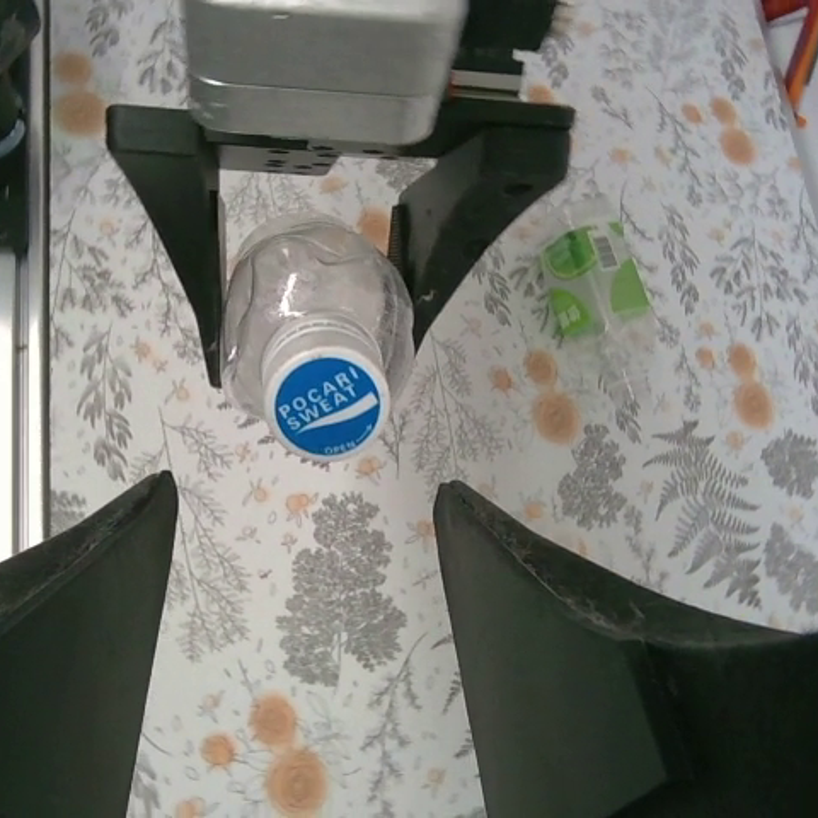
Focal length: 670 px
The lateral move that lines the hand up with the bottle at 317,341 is 0.3 centimeters right.
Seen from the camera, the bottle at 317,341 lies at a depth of 15.4 centimeters.
